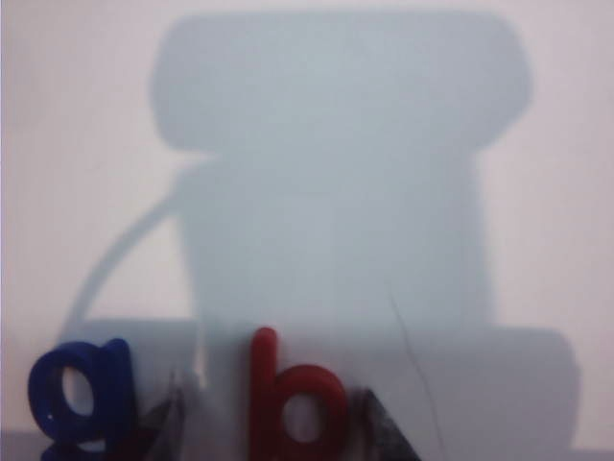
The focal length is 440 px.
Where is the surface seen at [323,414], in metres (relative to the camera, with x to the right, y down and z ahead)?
(0.003, 0.044, 0.105)

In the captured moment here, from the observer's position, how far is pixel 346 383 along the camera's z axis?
105mm

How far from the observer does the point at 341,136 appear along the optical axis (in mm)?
100

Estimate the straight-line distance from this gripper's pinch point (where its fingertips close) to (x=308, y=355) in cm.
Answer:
1.4

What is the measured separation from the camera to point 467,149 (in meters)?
0.099

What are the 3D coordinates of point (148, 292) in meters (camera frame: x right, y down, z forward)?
(-0.039, 0.015, 0.104)

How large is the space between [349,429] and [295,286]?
0.037 meters

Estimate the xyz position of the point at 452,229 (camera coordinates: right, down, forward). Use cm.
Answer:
(3.2, 0.0, 10.1)

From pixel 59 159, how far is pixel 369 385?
0.296 feet

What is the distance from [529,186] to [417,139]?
0.027 m

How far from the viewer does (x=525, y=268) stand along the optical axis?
10.1 centimetres

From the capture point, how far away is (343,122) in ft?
0.326

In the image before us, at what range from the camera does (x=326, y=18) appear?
3.84 inches

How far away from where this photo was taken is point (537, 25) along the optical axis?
0.096 metres

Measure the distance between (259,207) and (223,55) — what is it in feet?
0.116

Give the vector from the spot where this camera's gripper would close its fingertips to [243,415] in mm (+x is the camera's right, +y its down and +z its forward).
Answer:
(-8, 8, 11)

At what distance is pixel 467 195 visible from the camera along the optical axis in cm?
10.0

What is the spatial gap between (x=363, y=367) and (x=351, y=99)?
0.063 metres

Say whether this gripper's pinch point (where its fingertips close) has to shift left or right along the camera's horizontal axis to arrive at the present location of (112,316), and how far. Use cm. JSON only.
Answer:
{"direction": "left", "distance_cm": 3.9}

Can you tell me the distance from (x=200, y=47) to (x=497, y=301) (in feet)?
0.294

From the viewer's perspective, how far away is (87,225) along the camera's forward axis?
0.103 metres
